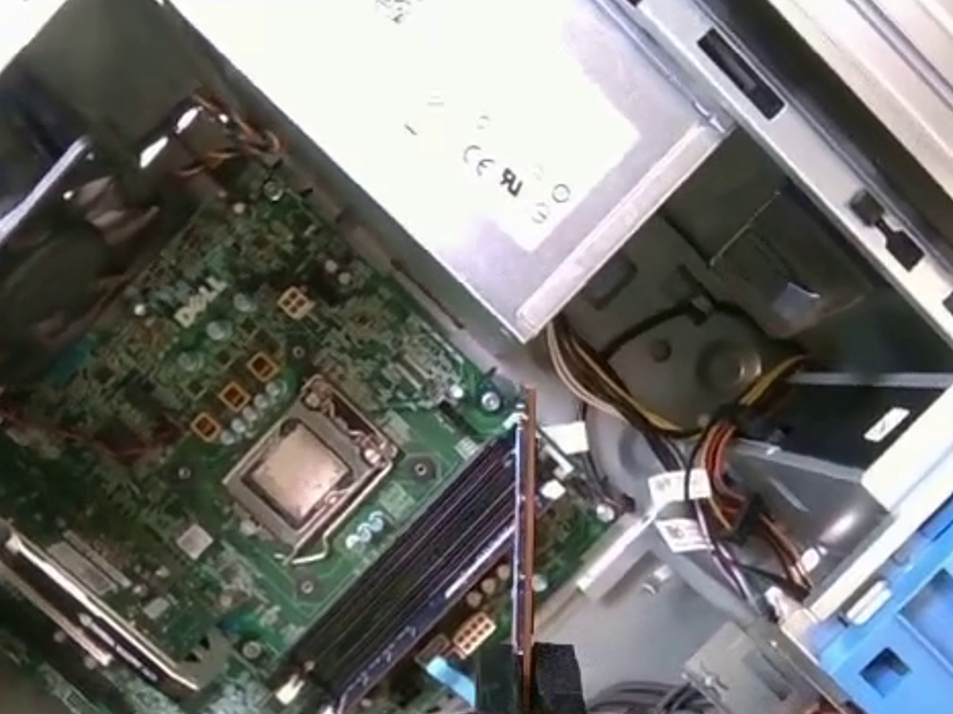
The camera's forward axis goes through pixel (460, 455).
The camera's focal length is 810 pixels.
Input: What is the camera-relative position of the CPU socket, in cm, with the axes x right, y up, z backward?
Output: (-6.2, -0.1, -35.9)
